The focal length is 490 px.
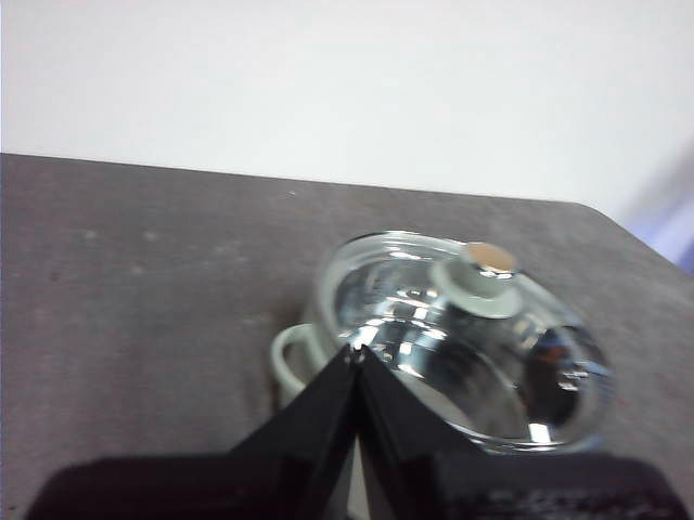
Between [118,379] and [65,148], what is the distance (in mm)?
428

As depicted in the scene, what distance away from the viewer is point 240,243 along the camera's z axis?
0.632 meters

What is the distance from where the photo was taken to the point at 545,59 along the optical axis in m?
0.839

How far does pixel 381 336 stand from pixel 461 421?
10.6cm

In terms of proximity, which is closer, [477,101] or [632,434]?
[632,434]

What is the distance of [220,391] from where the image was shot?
0.432 metres

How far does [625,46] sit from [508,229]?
1.238 feet

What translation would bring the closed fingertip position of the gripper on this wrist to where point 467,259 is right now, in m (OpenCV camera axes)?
(0.080, -0.028, 0.217)

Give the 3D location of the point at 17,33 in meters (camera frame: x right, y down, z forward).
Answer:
(-0.404, -0.273, 0.587)

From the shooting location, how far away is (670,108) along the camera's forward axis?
39.35 inches

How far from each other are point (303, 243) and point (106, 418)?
1.137ft

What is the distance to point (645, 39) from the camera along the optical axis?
0.873m

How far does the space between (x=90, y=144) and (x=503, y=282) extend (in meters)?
0.620

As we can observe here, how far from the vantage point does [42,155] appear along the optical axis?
683mm

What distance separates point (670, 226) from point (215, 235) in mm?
1181

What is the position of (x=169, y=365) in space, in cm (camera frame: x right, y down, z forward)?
(-16.5, 9.4, 44.0)

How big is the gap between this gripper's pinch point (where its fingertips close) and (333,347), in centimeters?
19.0

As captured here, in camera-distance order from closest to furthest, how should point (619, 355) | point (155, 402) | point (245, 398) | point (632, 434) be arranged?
point (155, 402) < point (245, 398) < point (632, 434) < point (619, 355)

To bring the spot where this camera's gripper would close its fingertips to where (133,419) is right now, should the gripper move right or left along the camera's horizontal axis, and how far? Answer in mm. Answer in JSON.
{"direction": "left", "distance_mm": 173}

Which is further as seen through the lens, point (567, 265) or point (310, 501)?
point (567, 265)

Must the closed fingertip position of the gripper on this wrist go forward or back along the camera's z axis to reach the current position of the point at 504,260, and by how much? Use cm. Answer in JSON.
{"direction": "forward", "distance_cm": 22.6}

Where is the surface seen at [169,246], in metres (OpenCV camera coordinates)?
(-0.221, -0.017, 0.588)

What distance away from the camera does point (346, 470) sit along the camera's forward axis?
117 millimetres

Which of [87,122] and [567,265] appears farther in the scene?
[567,265]

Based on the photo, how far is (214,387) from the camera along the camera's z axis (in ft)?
1.423

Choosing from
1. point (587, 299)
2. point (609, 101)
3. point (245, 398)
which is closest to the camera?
point (245, 398)

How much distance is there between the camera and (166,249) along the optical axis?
0.580 meters
